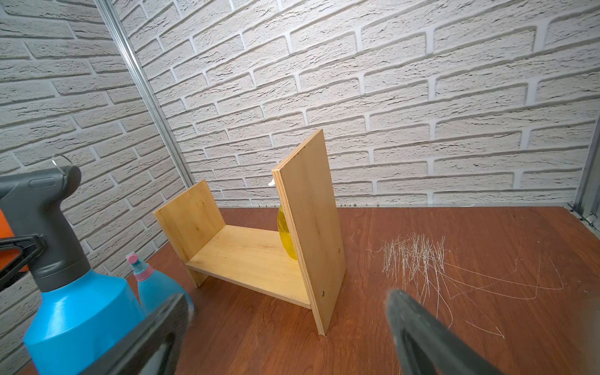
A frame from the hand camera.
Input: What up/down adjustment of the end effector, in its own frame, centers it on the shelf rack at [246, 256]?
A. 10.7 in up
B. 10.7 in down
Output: B. 10.7 in down
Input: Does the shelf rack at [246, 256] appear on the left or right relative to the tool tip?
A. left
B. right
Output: A. left
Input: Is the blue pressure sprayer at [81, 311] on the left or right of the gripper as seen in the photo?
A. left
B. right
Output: A. left
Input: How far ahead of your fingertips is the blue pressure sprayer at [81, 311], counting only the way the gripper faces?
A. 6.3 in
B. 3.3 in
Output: B. 3.3 in
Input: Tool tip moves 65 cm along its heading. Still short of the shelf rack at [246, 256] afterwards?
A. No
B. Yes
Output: A. No
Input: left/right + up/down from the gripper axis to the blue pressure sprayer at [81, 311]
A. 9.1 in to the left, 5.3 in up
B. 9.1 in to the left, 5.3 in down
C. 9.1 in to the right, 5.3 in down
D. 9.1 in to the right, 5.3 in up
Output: B. 9.1 in to the left, 5.3 in down
